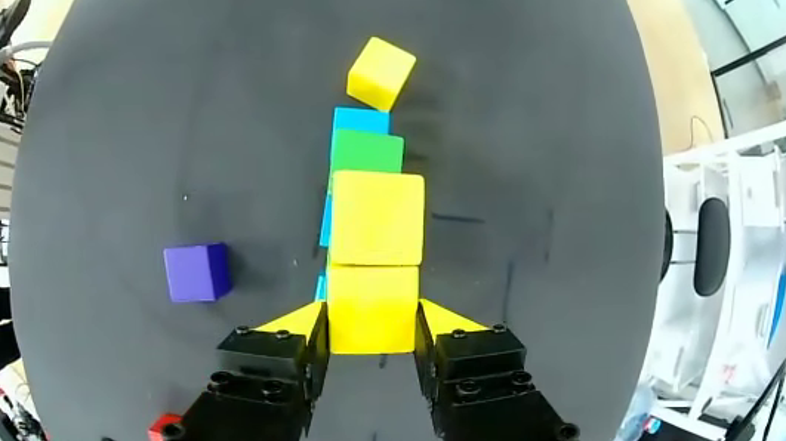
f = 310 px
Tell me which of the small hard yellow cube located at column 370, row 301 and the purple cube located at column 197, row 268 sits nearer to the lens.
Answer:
The small hard yellow cube.
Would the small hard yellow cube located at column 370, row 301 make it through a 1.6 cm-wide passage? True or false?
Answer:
False.
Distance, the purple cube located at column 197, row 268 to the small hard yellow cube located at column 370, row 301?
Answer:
4.1 in.
